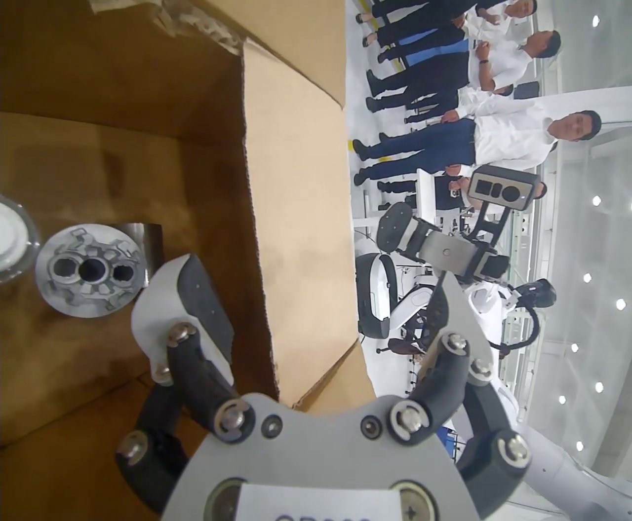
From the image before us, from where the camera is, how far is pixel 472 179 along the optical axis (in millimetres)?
274

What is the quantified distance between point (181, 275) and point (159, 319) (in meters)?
0.019

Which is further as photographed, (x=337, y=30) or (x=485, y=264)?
(x=485, y=264)

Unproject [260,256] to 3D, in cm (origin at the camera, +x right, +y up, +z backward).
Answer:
(-3.2, 0.2, -13.0)

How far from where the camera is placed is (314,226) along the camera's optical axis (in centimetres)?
17.4

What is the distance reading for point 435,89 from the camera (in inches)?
85.48

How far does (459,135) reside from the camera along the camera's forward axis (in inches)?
66.33

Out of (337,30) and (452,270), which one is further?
(452,270)

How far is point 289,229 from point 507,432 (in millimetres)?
134

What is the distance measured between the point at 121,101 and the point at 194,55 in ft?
0.245

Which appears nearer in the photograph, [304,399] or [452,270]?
[304,399]

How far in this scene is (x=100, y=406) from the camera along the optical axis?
0.169 metres

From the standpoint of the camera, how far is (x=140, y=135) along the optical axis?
19.9 centimetres

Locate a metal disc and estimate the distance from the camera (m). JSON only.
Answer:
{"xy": [91, 274], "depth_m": 0.139}

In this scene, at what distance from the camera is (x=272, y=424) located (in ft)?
0.200

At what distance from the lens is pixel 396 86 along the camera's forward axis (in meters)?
2.333

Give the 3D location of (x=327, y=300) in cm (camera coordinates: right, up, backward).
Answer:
(0.7, -3.2, -19.6)

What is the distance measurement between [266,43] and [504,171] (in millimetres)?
270
